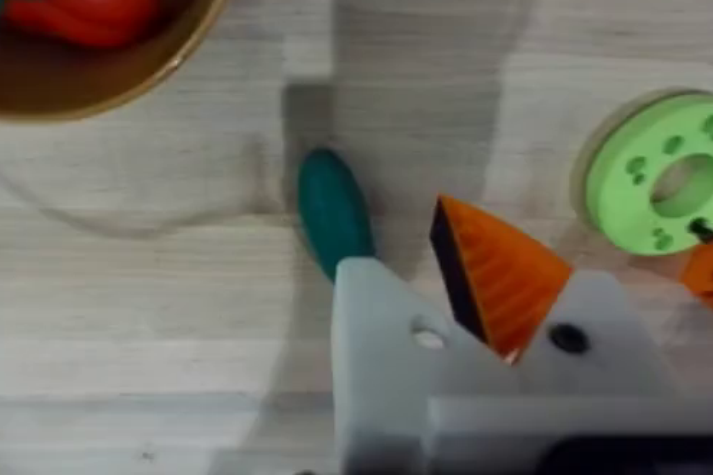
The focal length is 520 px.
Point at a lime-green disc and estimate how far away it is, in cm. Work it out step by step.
Location: (682, 160)
Edges: (642, 109), (709, 227)
Span in the image = √((709 - 642)² + (227 - 109)²) = 136 px
True span ≈ 7.6 cm
Depth = focal length · true span / span in the image = 520 · 7.6 / 136 = 29.1 cm
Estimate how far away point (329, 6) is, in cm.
24.7
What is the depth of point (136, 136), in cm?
26.3
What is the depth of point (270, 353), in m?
0.32
